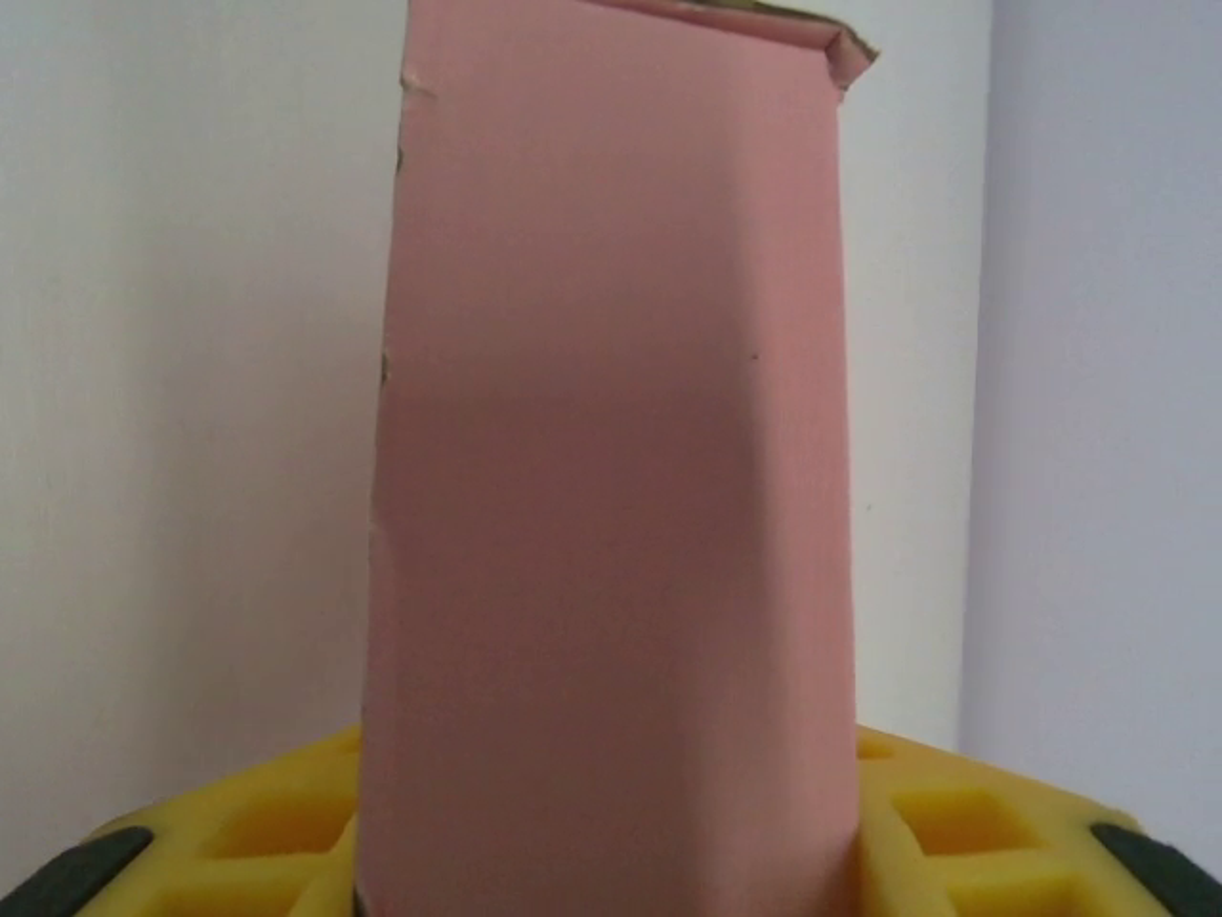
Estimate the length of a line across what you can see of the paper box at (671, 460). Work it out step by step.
True size ~ 3.9 cm
Edge pixels: (377, 455), (849, 464)
Size in pixels = sqrt((849 - 377)**2 + (464 - 455)**2) = 472 px
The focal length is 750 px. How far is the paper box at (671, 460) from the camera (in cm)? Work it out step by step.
Depth = focal length * true size / size in pixels = 750 * 3.9 / 472 = 6.2 cm
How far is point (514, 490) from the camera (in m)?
0.06
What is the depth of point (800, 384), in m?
0.07
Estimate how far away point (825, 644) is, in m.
0.06
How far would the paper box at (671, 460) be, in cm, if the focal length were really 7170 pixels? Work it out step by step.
Depth = focal length * true size / size in pixels = 7170 * 3.9 / 472 = 59.2 cm
